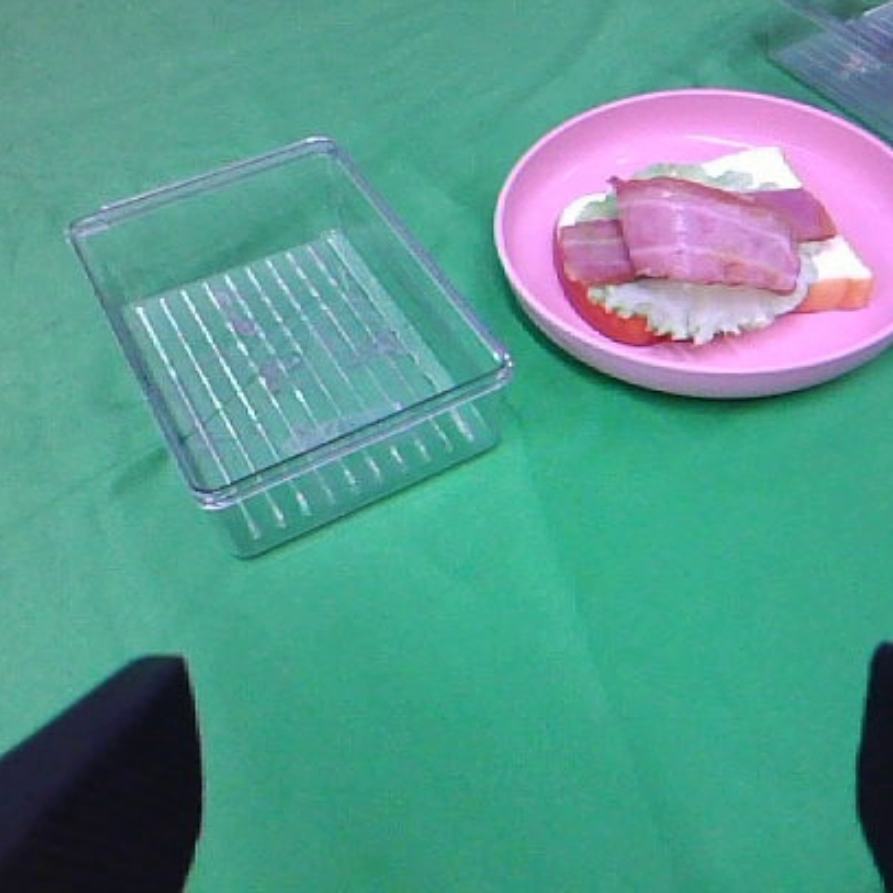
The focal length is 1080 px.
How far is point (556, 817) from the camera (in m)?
0.36
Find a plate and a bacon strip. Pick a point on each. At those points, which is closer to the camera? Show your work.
Plate: at (876, 198), depth: about 54.2 cm
Bacon strip: at (687, 231), depth: about 46.9 cm
Compare the depths: 46.9 < 54.2
Closer to the camera: bacon strip
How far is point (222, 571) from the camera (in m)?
0.43
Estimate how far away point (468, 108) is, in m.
0.64
